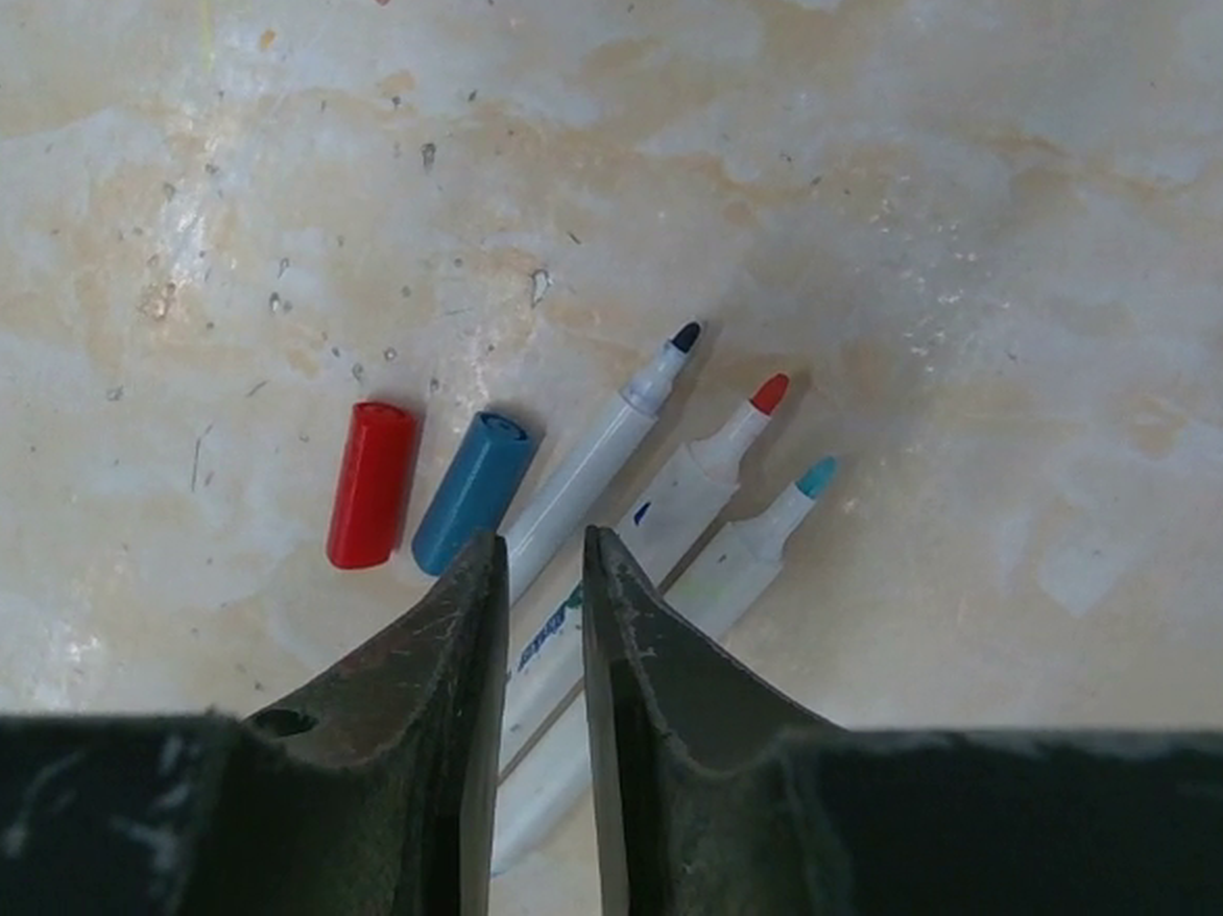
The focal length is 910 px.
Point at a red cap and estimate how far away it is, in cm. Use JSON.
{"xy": [382, 426], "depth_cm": 16.6}
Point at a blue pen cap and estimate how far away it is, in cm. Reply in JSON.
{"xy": [499, 447], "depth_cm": 16.4}
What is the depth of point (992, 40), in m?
0.14
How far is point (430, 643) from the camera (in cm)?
9.2
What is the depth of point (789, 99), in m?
0.14
